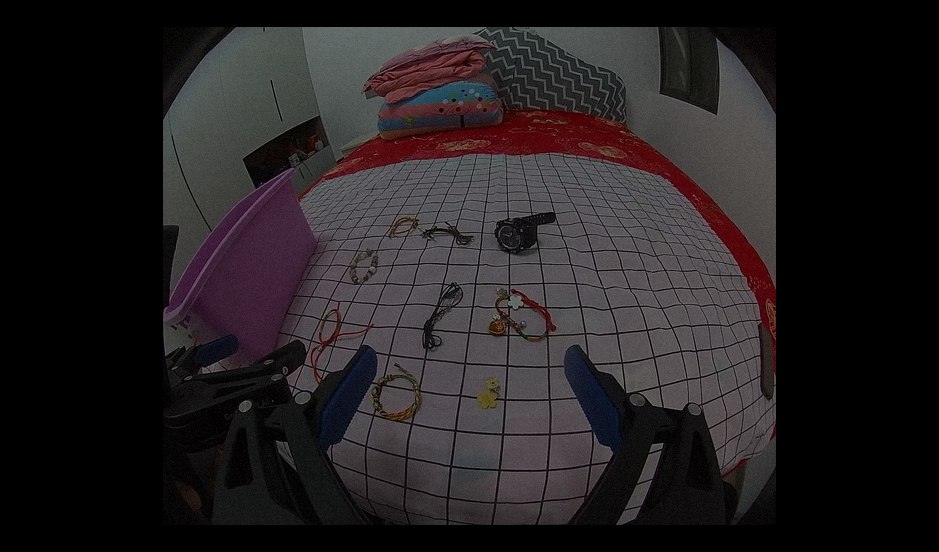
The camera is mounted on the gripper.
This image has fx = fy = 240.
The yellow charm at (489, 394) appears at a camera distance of 22.9cm.
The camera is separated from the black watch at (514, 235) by 35.0cm.
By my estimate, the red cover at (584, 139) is 83.8cm from the camera.
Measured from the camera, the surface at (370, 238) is 43.0cm away.
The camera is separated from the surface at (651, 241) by 34.9cm.
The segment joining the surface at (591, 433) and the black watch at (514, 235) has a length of 28.9cm.
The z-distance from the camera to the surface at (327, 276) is 37.2cm.
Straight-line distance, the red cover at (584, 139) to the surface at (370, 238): 102.1cm.
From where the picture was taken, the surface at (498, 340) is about 27.0cm away.
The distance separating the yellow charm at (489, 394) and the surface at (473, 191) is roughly 44.3cm.
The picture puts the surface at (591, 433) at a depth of 18.4cm.
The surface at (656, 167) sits 63.0cm from the camera.
